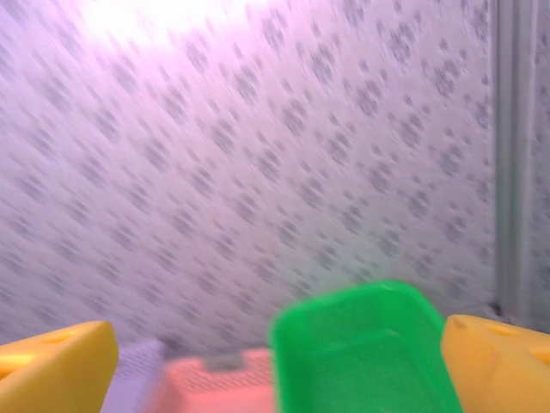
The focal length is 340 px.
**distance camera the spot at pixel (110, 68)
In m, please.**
Approx. 0.492 meters

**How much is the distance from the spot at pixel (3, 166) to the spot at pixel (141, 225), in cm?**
Approx. 24.0 centimeters

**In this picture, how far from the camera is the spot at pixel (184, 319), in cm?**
Approx. 67.9 centimeters

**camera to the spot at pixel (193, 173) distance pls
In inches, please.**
Approx. 21.9 inches

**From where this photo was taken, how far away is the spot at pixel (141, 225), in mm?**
Approx. 596 millimeters

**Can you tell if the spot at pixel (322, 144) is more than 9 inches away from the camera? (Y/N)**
Y

